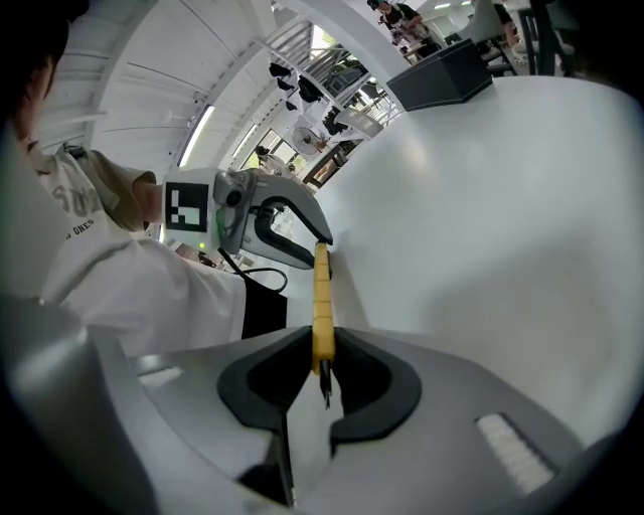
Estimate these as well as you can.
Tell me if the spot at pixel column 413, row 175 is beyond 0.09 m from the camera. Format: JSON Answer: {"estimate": true}
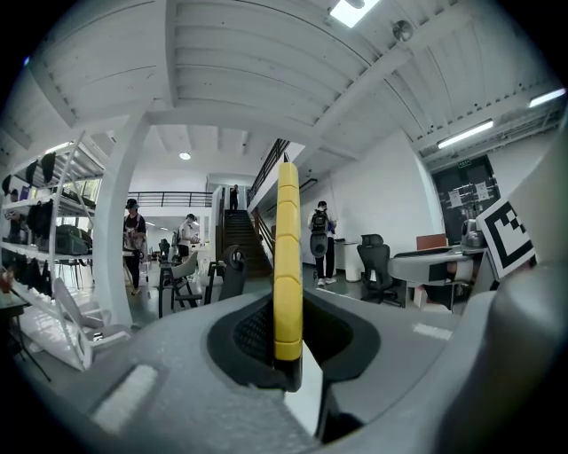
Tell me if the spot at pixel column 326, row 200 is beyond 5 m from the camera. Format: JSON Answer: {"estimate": false}
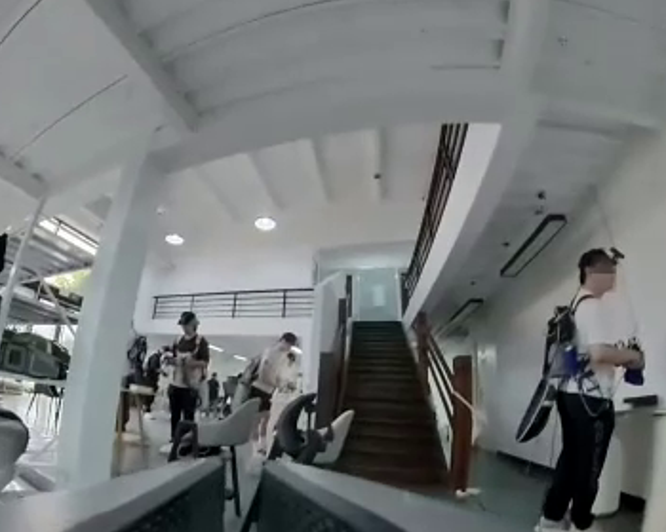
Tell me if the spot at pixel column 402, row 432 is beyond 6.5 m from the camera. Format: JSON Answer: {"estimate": false}
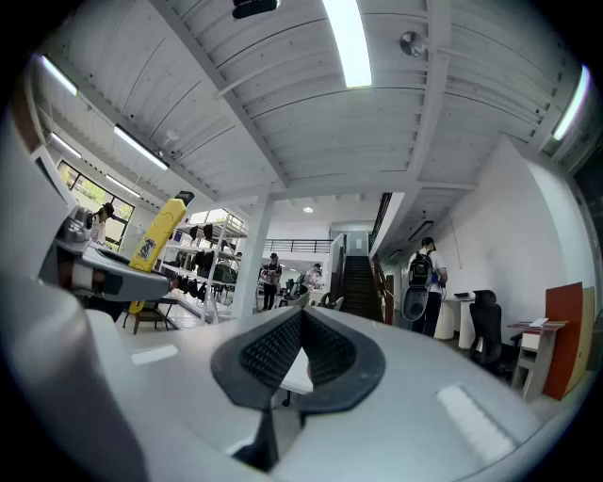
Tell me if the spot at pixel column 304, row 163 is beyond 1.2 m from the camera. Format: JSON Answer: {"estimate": true}
